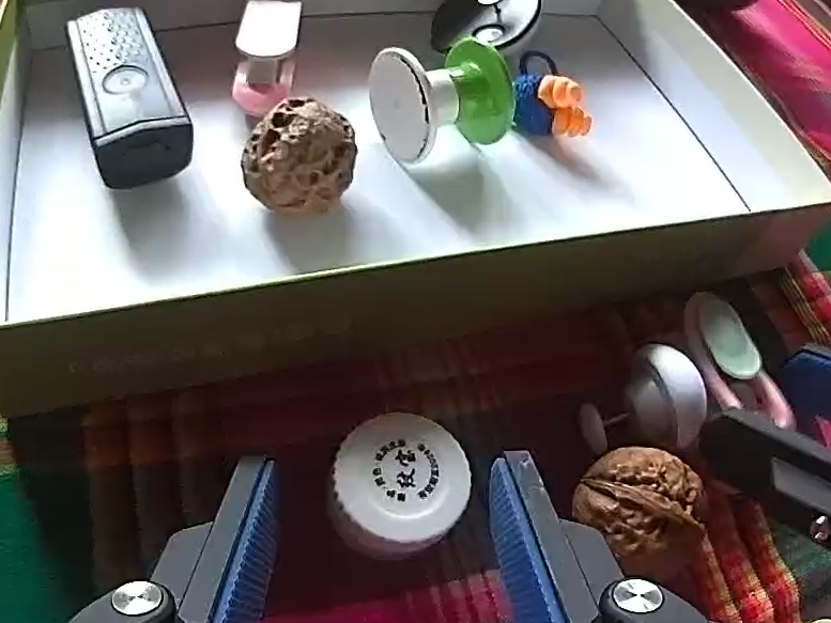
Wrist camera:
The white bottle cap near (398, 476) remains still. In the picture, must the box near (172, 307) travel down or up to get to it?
down
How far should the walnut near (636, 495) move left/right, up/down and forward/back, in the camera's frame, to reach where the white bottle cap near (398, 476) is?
left by 48mm, up by 6mm and back by 1mm
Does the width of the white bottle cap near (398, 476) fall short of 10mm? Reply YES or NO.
NO
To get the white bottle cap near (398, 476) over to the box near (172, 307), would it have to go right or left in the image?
left
